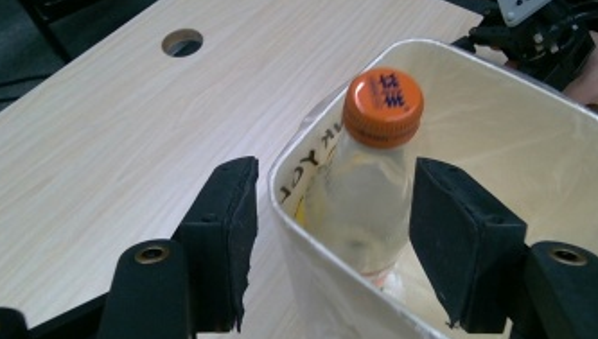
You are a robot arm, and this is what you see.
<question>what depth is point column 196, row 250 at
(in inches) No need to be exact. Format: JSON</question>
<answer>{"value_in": 3}</answer>
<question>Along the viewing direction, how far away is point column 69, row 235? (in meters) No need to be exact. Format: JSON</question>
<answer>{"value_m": 0.34}</answer>
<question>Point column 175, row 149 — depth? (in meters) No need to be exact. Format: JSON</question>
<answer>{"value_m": 0.38}</answer>
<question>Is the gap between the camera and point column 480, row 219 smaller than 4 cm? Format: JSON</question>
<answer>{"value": false}</answer>
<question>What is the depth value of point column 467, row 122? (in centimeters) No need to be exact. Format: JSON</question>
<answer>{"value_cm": 27}</answer>
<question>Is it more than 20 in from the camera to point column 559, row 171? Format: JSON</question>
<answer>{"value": false}</answer>
